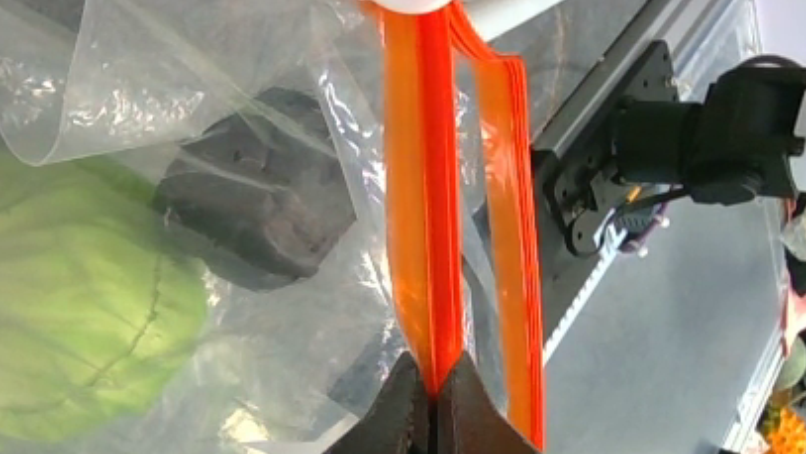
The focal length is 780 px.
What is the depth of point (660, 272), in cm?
71.6
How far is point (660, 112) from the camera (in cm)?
56.7
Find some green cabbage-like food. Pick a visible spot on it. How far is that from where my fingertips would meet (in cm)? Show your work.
Where the fingertips would meet: pixel (434, 366), depth ~ 14.9 cm
Green cabbage-like food: pixel (28, 310), depth ~ 26.7 cm
Ahead = object depth - fingertip depth = 26.7 - 14.9 = 11.8 cm
Right of the fingertips ~ -14.2 cm
Down from the fingertips ~ -0.4 cm
Straight-line distance = sqrt(ahead**2 + right**2 + down**2) = sqrt(11.8**2 + (-14.2)**2 + (-0.4)**2) = 18.5 cm
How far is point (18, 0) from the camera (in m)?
0.276
